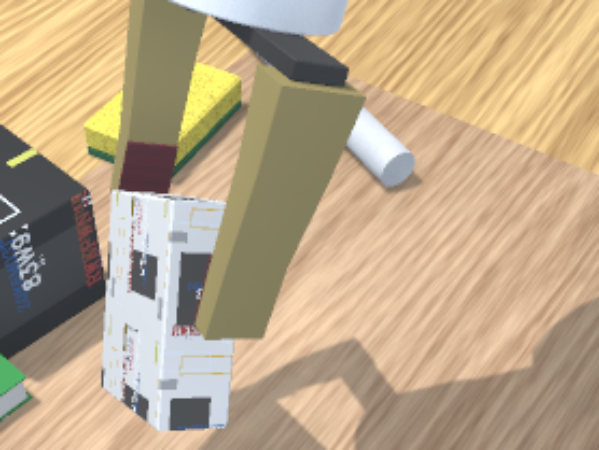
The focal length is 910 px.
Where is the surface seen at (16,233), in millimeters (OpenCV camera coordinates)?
(-134, 4, 428)

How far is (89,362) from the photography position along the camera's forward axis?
46.8cm

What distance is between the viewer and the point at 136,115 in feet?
1.203

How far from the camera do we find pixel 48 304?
0.470 metres

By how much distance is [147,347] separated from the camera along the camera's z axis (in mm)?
331

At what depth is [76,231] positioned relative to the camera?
0.459m

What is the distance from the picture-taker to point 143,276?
0.338 metres

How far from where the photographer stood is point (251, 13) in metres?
0.279

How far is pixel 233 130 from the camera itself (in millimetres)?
619

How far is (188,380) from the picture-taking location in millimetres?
325
